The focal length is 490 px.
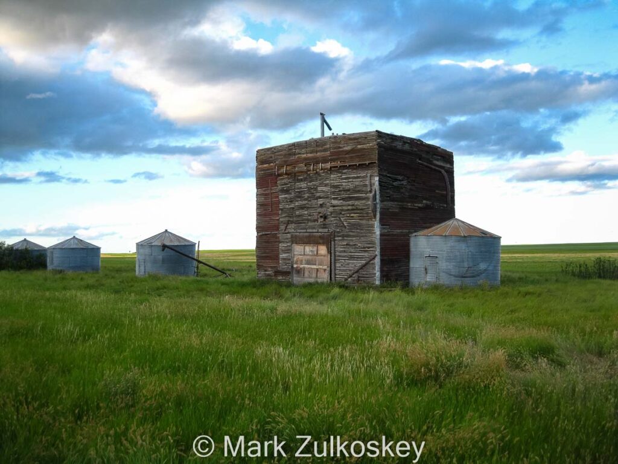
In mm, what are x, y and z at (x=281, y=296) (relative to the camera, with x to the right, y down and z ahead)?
(-1108, 2593, 19781)

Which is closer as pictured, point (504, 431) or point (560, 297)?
point (504, 431)

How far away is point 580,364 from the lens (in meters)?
7.39

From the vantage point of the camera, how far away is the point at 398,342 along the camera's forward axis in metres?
8.27

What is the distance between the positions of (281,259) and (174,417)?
2129cm

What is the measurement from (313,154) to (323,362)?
18.8m

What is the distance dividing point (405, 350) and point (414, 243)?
16691mm

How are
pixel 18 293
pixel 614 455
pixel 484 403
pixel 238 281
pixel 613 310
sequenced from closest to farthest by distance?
pixel 614 455
pixel 484 403
pixel 613 310
pixel 18 293
pixel 238 281

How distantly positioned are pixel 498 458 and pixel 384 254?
18918 mm

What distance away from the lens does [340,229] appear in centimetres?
2377

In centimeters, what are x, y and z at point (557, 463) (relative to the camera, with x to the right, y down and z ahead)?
(204, 189, 402)

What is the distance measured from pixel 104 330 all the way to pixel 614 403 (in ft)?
27.0

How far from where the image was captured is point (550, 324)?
11875mm

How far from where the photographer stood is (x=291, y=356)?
24.2 ft

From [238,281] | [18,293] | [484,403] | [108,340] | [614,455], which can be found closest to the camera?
[614,455]

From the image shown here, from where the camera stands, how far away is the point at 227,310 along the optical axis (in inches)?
494

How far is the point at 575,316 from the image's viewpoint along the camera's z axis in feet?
41.4

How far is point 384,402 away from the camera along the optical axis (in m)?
5.08

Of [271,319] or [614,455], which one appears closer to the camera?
[614,455]

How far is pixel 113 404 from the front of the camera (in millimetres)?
5191

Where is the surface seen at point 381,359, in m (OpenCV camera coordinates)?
(1.03, 1.81, 6.99)

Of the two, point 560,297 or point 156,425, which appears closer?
point 156,425

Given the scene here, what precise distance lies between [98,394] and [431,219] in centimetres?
2263
